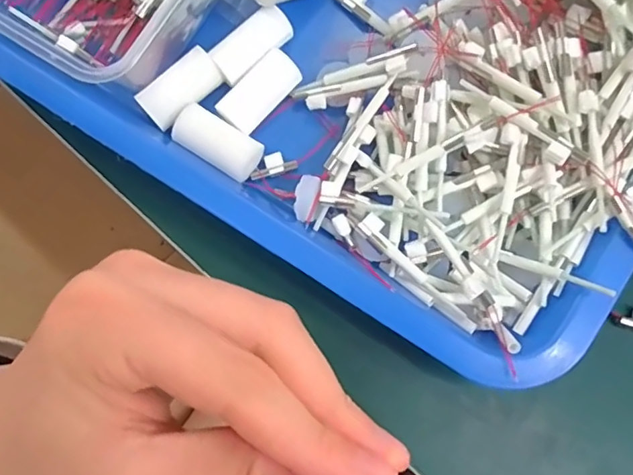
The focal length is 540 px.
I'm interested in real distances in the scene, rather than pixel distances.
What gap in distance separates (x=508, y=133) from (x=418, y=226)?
54mm

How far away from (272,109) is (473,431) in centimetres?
17.7

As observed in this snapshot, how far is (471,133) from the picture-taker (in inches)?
9.11

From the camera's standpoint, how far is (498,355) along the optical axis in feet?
0.736

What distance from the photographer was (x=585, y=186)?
0.764 ft

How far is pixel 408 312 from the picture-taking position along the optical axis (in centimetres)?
24.1

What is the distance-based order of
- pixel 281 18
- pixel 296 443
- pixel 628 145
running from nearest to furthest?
pixel 296 443 < pixel 628 145 < pixel 281 18

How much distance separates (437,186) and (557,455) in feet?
0.424

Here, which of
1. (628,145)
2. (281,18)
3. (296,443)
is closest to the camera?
(296,443)

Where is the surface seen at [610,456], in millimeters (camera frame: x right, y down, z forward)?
(129, 97, 247)

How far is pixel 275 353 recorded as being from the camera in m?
0.139

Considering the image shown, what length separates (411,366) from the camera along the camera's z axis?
0.870 ft

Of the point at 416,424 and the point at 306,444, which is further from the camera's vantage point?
the point at 416,424

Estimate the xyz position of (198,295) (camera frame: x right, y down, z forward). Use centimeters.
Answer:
(-3.2, 1.5, 14.0)

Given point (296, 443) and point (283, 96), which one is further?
point (283, 96)

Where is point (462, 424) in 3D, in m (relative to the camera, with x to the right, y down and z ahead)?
(0.066, 0.086, 0.253)

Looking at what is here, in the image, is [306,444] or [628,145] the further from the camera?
[628,145]

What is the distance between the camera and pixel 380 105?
0.249m

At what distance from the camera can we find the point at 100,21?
0.257 m

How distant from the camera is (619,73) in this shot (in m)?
0.231

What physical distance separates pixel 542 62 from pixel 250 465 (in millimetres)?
199

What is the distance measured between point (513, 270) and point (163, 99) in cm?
17.9

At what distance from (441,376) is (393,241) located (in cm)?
7.1
